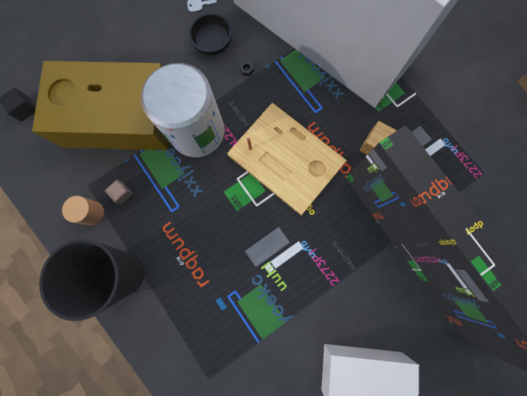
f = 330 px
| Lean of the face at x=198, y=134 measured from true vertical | 0° |
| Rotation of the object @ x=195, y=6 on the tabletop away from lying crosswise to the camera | 10° |
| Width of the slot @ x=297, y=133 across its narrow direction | 0.8 centimeters |
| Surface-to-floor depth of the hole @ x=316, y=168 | 0.7 centimeters |
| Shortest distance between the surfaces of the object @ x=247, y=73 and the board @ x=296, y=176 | 5.5 centimeters |
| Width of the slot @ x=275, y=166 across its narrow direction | 1.6 centimeters |
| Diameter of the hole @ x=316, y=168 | 2.2 centimeters |
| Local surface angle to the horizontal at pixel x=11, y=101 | 0° |
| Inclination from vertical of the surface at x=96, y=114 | 90° |
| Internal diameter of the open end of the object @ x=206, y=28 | 5.4 centimeters |
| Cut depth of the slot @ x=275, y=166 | 0.4 centimeters |
